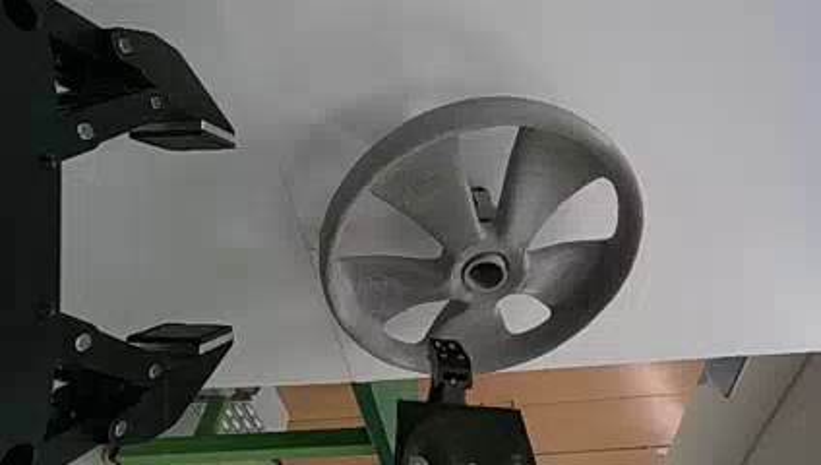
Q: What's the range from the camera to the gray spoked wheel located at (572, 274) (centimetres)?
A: 41 centimetres or so.
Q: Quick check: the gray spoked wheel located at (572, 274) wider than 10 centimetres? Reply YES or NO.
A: YES
